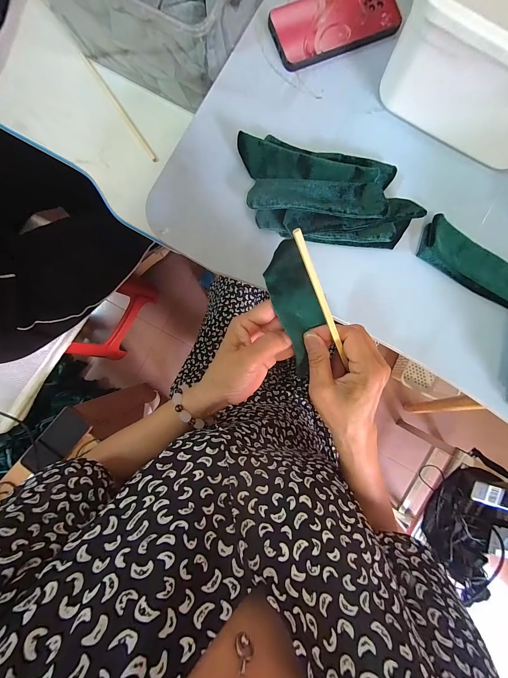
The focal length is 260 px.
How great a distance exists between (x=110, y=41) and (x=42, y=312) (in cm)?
45.5

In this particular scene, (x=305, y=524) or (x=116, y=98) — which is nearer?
(x=305, y=524)

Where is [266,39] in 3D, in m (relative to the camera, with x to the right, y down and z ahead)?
(0.017, -0.391, 0.339)

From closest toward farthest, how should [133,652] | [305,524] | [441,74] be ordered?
[133,652]
[305,524]
[441,74]

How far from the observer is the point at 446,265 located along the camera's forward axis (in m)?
0.336

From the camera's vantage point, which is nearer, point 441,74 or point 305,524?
point 305,524

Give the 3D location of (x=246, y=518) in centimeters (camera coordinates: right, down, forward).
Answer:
(-0.6, 14.3, 20.7)

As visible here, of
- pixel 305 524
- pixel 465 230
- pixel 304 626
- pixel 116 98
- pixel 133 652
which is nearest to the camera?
pixel 133 652

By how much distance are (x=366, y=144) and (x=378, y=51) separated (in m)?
0.117

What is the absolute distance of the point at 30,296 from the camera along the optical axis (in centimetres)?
51.1

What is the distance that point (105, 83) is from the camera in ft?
1.344

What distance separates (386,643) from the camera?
16.8 cm

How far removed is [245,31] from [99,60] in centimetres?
23.3

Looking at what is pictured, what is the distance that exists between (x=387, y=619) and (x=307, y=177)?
0.426 m

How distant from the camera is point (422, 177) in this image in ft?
1.144

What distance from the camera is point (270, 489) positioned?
8.97 inches

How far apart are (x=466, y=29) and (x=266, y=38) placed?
0.235m

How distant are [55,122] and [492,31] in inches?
22.58

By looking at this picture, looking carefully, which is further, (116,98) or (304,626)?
(116,98)

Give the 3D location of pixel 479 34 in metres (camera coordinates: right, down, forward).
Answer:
(0.200, -0.270, 0.230)

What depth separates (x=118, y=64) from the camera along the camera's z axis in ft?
1.288

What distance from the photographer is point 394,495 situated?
945 mm

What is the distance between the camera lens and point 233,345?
26.2 centimetres
